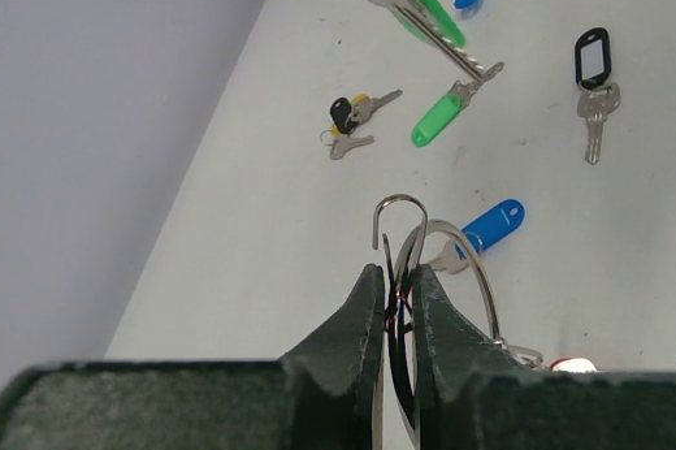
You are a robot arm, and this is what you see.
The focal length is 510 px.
Query: Rotate this image 180 degrees: would the black-tagged key @ 593,59 then appear lower than the blue-capped key @ 501,221? Answer in JSON.
Result: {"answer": "yes"}
Query: Moving your eyes upward from the bottom of the picture, which do you hit first: the silver key @ 599,102 or the blue-capped key @ 501,221? Answer in JSON.
Result: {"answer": "the blue-capped key"}
Query: Counting pixel columns from the left edge, does the silver key @ 599,102 come after the middle column? Answer in JSON.
Result: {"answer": "yes"}
